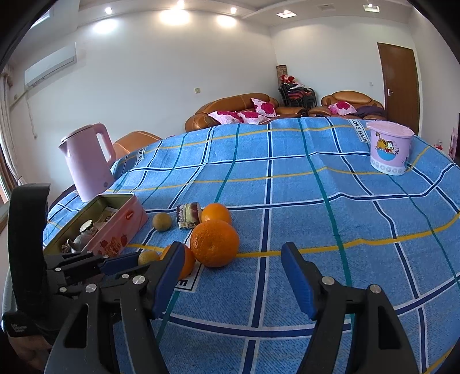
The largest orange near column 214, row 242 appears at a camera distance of 15 centimetres.
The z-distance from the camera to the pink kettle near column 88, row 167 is 38 centimetres.
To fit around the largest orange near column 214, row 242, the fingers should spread 5 centimetres.
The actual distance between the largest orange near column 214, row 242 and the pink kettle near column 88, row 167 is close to 48 centimetres.
